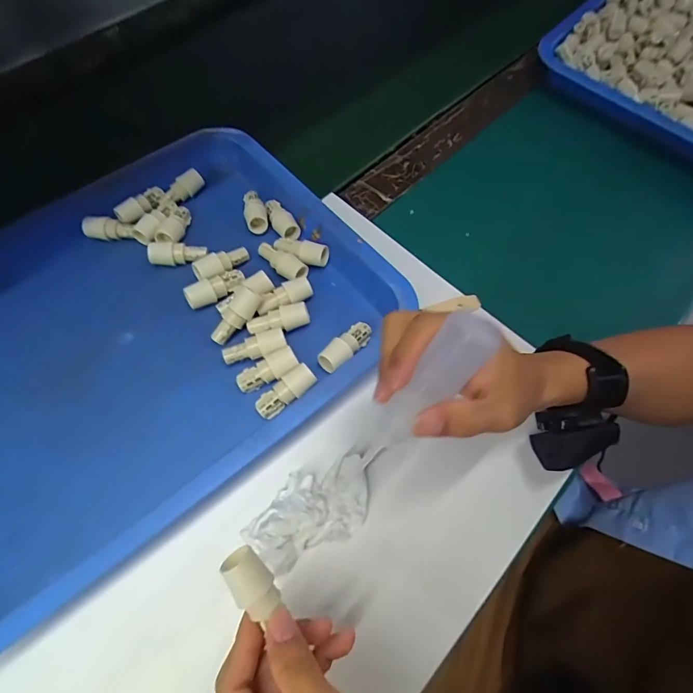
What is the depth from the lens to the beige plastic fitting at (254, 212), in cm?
41.6
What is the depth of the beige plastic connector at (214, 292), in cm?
36.8
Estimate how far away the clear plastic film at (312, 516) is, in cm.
30.4
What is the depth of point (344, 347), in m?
0.336
